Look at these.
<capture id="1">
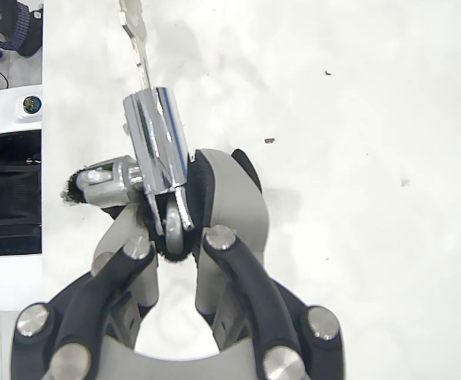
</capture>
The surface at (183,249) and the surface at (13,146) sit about 83.9 centimetres from each other.
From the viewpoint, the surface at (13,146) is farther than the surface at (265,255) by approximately 37.4 centimetres.
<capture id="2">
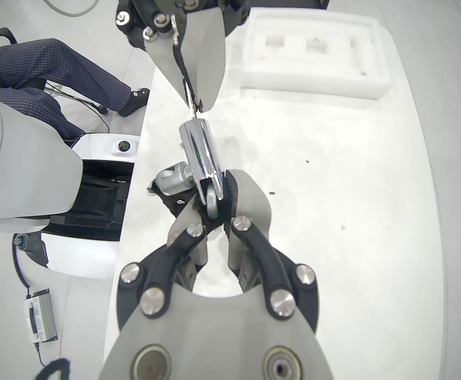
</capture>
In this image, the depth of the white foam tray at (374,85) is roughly 30.9 centimetres.
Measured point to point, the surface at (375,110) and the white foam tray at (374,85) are 5.3 centimetres apart.
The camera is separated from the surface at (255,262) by 7.3 centimetres.
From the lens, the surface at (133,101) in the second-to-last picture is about 8.8 centimetres away.
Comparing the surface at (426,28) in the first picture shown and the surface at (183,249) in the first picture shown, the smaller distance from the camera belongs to the surface at (183,249) in the first picture shown.
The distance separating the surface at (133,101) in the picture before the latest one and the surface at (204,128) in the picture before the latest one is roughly 23.4 centimetres.
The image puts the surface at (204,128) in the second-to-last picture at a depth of 31.9 centimetres.
